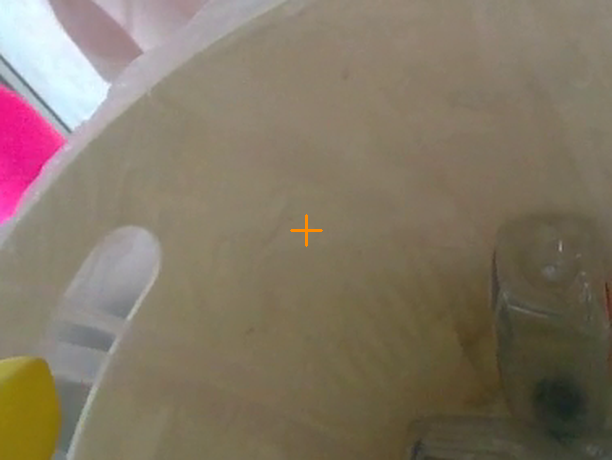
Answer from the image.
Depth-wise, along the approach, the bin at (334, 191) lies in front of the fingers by 0.150 meters.
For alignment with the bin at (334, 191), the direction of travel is left.
